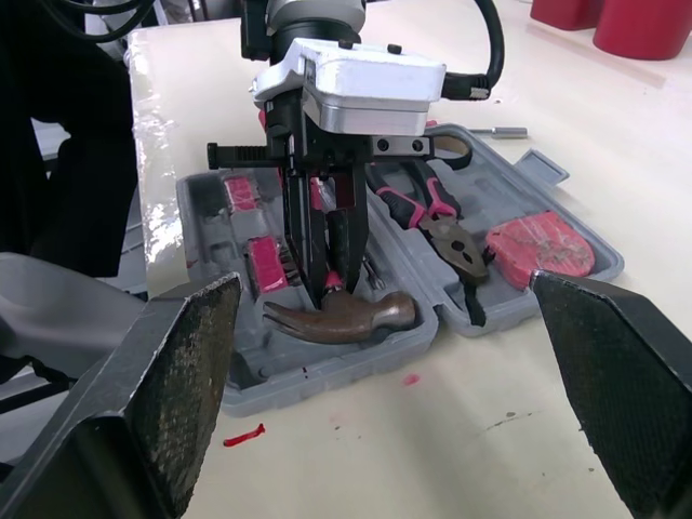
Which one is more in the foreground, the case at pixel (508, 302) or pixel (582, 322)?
pixel (582, 322)
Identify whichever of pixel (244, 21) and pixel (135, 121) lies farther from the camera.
pixel (135, 121)
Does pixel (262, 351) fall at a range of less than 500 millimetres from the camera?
yes
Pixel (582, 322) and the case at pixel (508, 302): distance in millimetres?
roughly 160 millimetres
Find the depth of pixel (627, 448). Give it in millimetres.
roughly 69 millimetres
